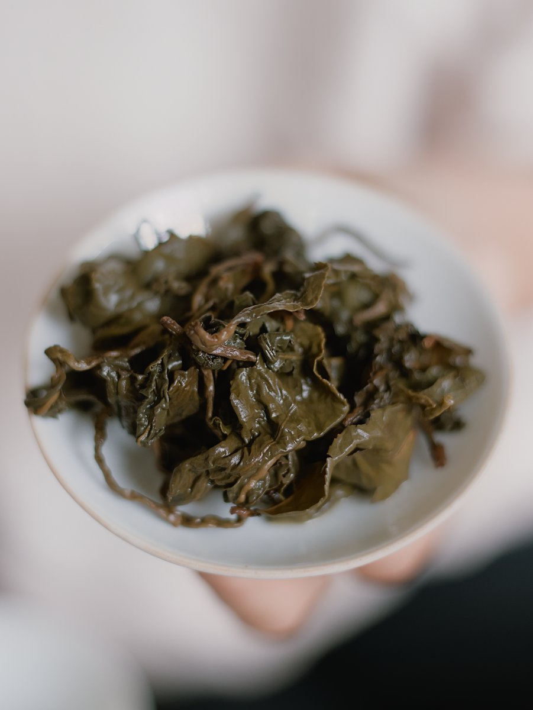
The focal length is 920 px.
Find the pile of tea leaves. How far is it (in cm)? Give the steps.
Location: (256, 373)
Opposite edges: (50, 348), (458, 404)
Span in the image = sqrt((458 - 50)^2 + (404 - 348)^2) = 412 px
True span ≈ 8.6 cm
Depth = focal length * true span / span in the image = 920 * 8.6 / 412 = 19.2 cm
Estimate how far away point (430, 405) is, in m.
0.192
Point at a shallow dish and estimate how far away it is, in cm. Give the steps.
Location: (354, 514)
Opposite edges: (66, 489), (481, 287)
Span in the image = sqrt((481 - 66)^2 + (489 - 287)^2) = 462 px
True span ≈ 10.1 cm
Depth = focal length * true span / span in the image = 920 * 10.1 / 462 = 20.1 cm
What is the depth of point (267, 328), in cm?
18.9
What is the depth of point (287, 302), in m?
0.189
